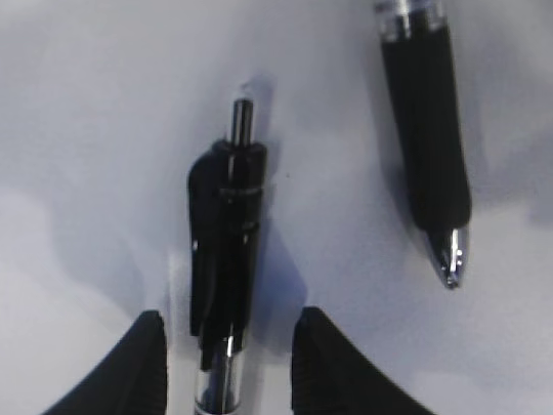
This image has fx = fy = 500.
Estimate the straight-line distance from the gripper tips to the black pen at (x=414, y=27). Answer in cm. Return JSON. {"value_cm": 7.5}
